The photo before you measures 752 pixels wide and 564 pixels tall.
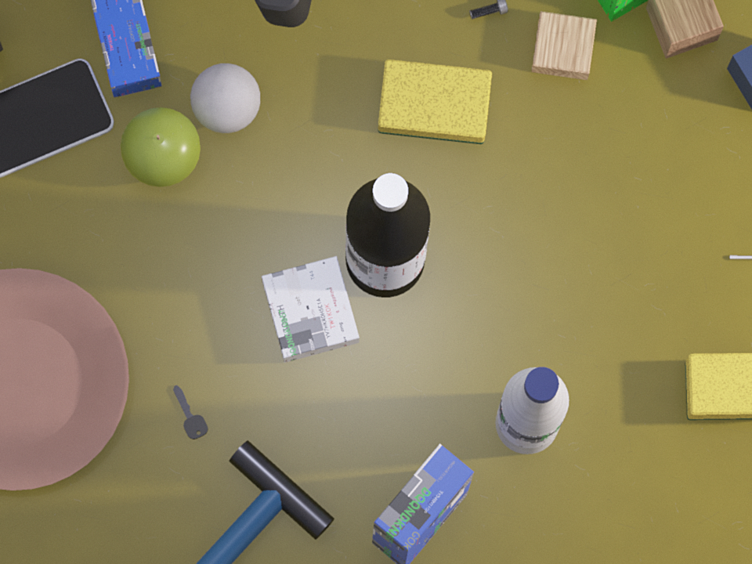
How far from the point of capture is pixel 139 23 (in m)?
3.205

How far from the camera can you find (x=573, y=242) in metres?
3.213

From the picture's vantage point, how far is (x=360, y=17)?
325.3 cm

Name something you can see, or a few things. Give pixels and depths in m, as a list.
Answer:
- ball [225,98]: 3.168 m
- bolt [489,9]: 3.244 m

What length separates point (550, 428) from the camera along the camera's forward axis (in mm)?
3036

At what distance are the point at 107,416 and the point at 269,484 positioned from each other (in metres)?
0.166

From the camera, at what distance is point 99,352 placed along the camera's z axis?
317.5 cm

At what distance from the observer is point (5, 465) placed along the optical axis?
3153mm

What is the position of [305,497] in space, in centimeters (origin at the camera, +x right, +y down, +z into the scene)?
(-6.6, 20.2, 313.9)

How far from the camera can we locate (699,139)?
3234 mm

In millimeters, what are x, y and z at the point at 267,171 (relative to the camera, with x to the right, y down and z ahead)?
(-104, -106, 3223)

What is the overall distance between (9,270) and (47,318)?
0.189ft

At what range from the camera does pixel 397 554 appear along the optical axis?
10.092ft

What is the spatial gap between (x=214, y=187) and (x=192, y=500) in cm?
30.2

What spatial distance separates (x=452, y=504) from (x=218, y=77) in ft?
1.523
